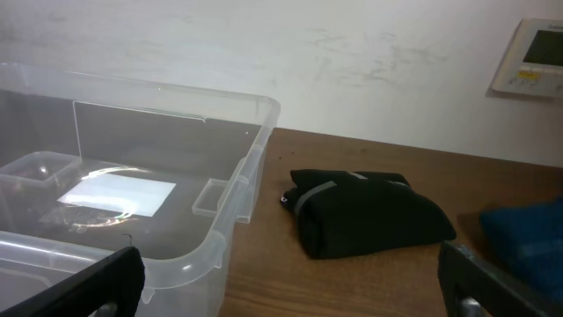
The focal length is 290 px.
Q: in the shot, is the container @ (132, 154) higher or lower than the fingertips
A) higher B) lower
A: A
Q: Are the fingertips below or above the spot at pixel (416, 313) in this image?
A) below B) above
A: B
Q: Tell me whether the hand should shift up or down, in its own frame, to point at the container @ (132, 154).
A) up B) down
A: B
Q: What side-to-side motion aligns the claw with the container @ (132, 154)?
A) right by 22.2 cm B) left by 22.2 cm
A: B
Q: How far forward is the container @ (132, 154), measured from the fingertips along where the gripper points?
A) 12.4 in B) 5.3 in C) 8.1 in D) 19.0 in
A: A
